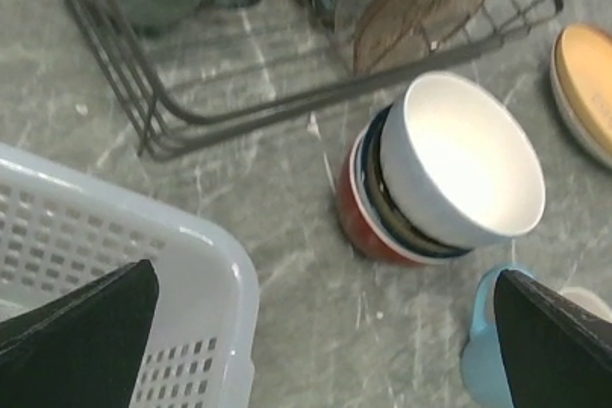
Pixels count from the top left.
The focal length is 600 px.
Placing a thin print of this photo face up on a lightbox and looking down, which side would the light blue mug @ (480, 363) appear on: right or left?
right

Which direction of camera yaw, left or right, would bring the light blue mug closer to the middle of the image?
right

